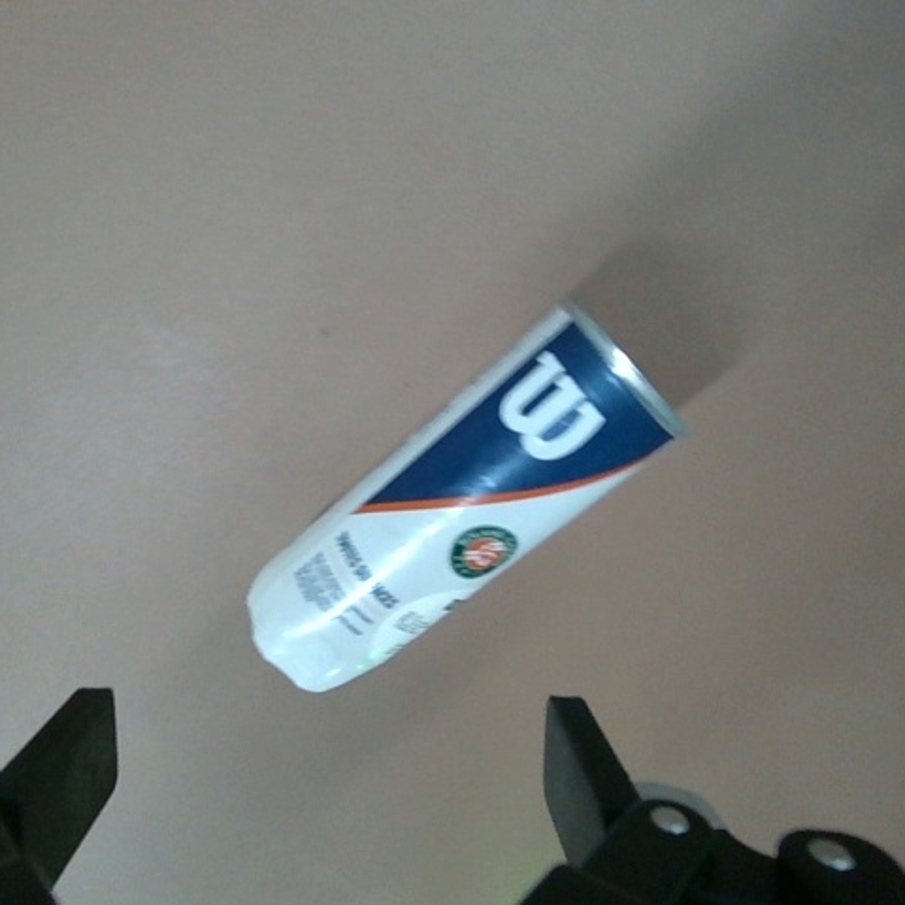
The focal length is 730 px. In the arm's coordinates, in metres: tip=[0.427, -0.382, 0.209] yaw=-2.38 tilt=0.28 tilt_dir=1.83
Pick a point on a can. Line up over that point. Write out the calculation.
Can: at (468, 502)
Spot straight below the gripper: (402, 488)
Error right in the picture ≈ 0.028 m
Error up in the picture ≈ -0.001 m
Picture right, in the arm's axes = (cos(yaw), sin(yaw)) = (cos(-2.38), sin(-2.38)) = (-0.724, -0.690)
Picture up, in the arm's axes = (-sin(yaw), cos(yaw)) = (0.690, -0.724)
Move = error right · picture right + error up · picture up = 0.028 · (-0.724, -0.690) + (-0.001) · (0.690, -0.724) = (-0.021, -0.019) m
Goal = tip + move = (0.427, -0.382) + (-0.021, -0.019) = (0.406, -0.401) m
Distance to move = √((-0.021)² + (-0.019)²) = 0.028 m
Already lined up (within 0.02 m)? 0.028 ≥ 0.02, so no
